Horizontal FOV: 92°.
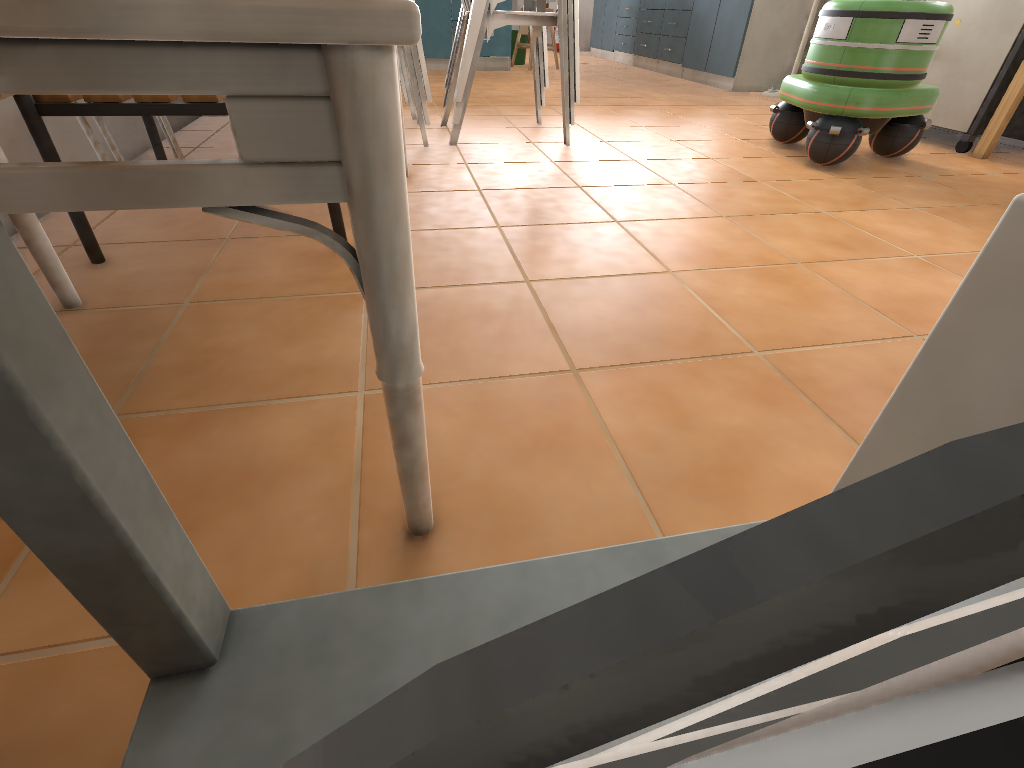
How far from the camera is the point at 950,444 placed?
3.8 centimetres

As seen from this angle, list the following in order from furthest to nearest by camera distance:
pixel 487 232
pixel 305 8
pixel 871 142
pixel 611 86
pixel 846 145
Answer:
pixel 611 86 → pixel 871 142 → pixel 846 145 → pixel 487 232 → pixel 305 8

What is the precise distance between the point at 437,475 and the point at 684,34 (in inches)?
191.96

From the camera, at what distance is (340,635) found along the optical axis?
343mm

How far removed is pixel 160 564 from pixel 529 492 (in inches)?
14.70

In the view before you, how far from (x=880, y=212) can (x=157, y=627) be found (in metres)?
1.850

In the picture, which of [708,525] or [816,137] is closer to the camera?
[708,525]

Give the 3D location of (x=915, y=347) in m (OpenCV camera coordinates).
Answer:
(0.696, -0.063, 0.860)

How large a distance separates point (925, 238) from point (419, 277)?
4.267 ft

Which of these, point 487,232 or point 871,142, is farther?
point 871,142

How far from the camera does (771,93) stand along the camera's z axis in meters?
3.470

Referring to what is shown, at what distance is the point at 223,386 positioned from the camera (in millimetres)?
719

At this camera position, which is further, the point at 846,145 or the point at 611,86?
the point at 611,86

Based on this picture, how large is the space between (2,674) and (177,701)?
237mm

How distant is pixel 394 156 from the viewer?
0.305 metres

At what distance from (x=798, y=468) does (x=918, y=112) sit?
1.947 meters

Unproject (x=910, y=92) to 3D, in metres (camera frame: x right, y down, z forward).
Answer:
(1.380, -1.010, 1.728)

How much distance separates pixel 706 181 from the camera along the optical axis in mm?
1673

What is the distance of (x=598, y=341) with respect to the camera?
2.775ft

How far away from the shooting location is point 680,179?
168.4cm

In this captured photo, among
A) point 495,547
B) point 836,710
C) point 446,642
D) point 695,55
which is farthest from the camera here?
point 695,55

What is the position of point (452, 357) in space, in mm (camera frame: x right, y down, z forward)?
(-95, -42, 795)

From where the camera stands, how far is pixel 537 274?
41.40 inches
